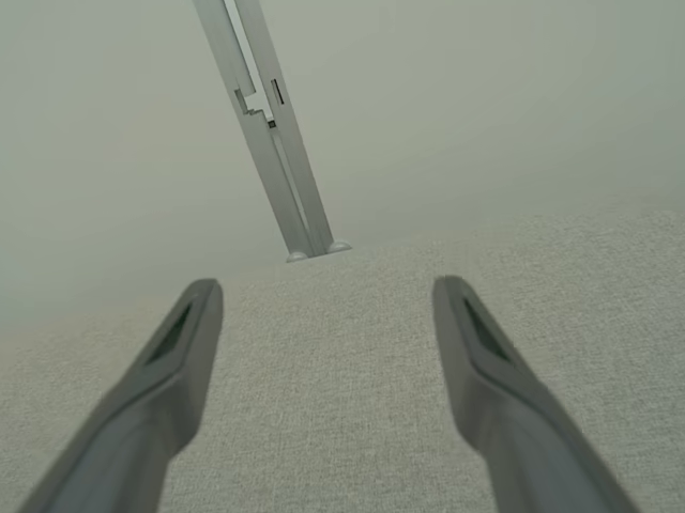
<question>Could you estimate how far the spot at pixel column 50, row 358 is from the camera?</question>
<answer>45.9 cm</answer>
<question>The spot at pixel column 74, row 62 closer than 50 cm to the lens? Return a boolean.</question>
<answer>false</answer>
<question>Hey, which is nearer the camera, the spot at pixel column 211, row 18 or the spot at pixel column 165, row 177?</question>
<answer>the spot at pixel column 211, row 18</answer>
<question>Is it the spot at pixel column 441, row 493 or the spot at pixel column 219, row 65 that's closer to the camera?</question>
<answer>the spot at pixel column 441, row 493</answer>
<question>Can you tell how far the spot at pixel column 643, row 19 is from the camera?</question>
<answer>64.4 cm</answer>
